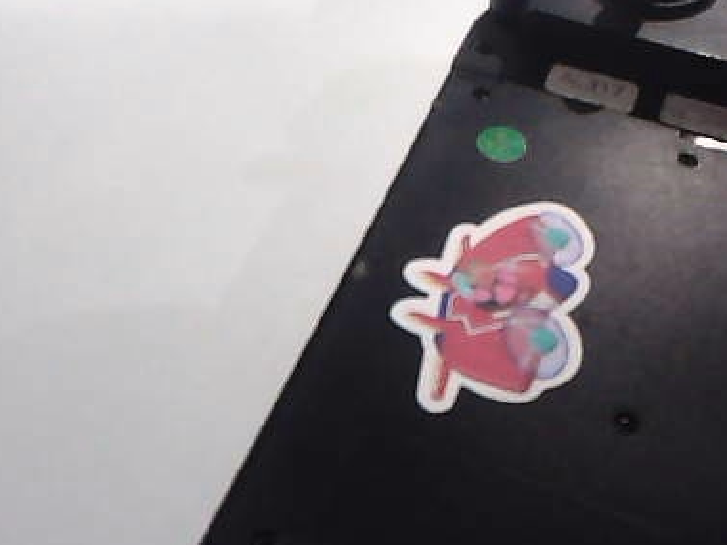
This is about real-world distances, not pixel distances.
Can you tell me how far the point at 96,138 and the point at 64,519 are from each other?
8.5cm

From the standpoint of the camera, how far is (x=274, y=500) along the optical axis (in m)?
0.129

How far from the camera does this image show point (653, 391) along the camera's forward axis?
0.143m

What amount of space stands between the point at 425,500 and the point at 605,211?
2.88 inches

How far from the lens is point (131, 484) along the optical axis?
0.511 ft

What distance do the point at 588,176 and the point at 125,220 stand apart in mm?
97

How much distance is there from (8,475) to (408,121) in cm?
12.0

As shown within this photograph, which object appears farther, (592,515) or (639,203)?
(639,203)

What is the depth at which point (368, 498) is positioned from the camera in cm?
12.8

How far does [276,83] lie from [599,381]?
0.377ft

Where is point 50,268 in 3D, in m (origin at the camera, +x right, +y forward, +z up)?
(-0.061, 0.177, 0.001)

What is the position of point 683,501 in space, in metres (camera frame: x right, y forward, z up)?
(0.049, 0.129, -0.035)

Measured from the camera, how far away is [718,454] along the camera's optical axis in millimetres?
135

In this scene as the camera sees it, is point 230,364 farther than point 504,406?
Yes

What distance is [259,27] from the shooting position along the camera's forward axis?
226 millimetres

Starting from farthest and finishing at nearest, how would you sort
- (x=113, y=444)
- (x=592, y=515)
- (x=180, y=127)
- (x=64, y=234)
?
(x=180, y=127) > (x=64, y=234) > (x=113, y=444) > (x=592, y=515)

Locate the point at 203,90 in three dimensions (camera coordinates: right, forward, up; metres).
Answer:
(-0.038, 0.211, 0.043)

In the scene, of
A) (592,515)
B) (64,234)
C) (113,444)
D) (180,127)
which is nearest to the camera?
(592,515)

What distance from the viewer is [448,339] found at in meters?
0.147

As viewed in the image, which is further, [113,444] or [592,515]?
[113,444]

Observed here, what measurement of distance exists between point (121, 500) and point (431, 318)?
0.062 m

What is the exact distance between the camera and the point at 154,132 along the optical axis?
0.201 metres

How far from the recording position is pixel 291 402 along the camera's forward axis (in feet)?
0.458
